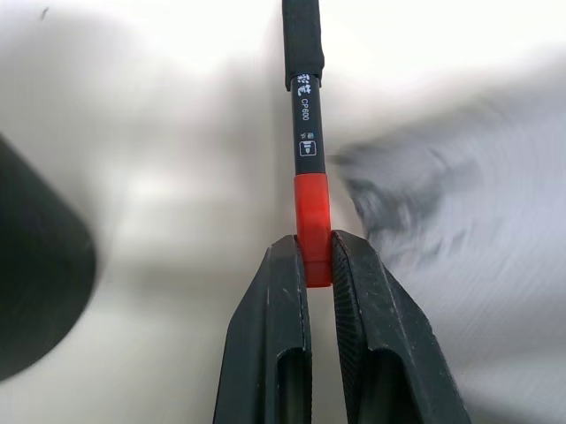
The spot at pixel (34, 16) is at a depth of 15.5 cm.
The estimated depth of the spot at pixel (101, 164) from the camera is 12.3 cm.
The picture puts the spot at pixel (167, 247) at a depth of 11.1 cm.
The depth of the spot at pixel (196, 66) exceeds that of the spot at pixel (316, 199) by 4.6 cm.
The camera is separated from the spot at pixel (228, 124) by 12.9 cm.
Going straight from the spot at pixel (101, 164) to the spot at pixel (167, 247) covers 4.1 cm.
Seen from the camera, the spot at pixel (361, 397) lies at a depth of 6.5 cm.
